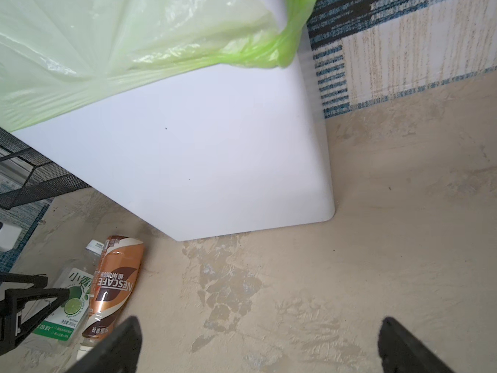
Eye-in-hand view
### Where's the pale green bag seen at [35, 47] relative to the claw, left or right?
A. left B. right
A

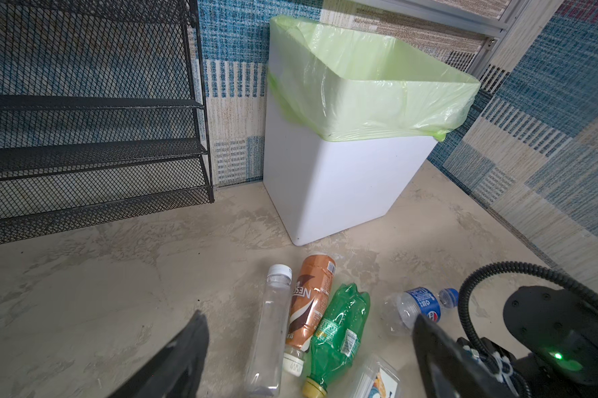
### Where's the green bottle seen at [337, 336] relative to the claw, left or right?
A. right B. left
A

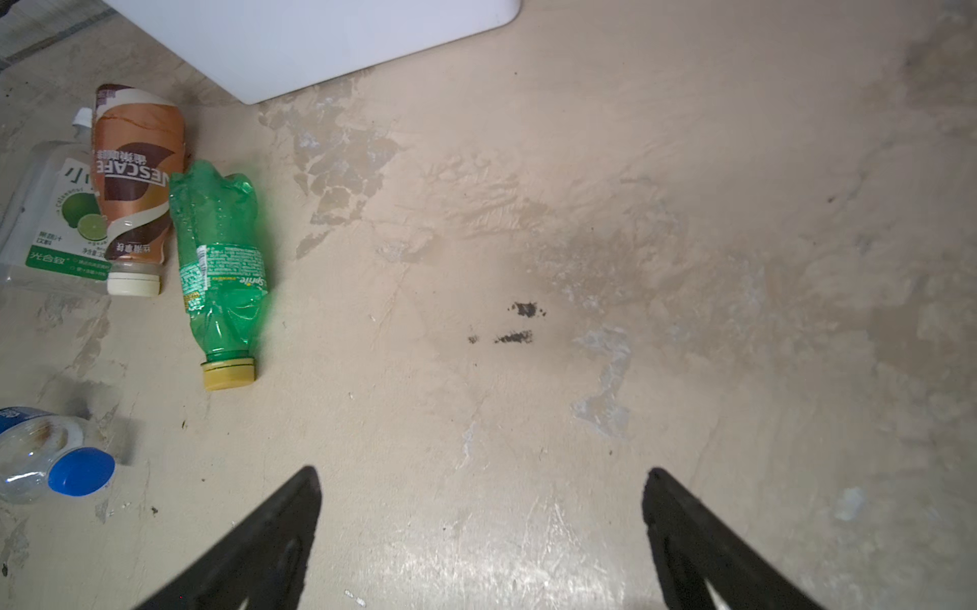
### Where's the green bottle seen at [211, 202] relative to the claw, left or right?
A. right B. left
B

